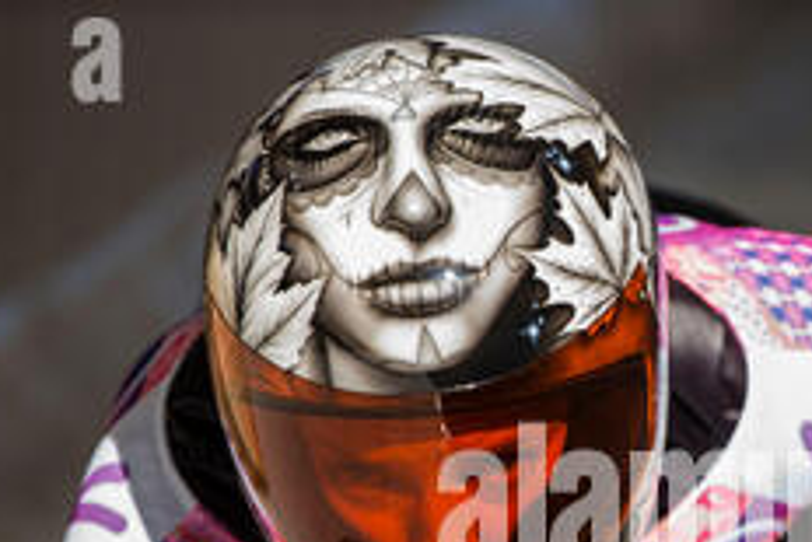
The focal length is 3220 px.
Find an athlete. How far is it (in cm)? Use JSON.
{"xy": [600, 519], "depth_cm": 183.8}
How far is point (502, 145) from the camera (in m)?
1.787
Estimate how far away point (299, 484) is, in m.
1.794
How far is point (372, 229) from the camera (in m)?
1.753
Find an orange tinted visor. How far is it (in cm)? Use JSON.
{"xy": [407, 487], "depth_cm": 177.4}
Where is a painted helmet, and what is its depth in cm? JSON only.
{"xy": [439, 344], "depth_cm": 174.5}
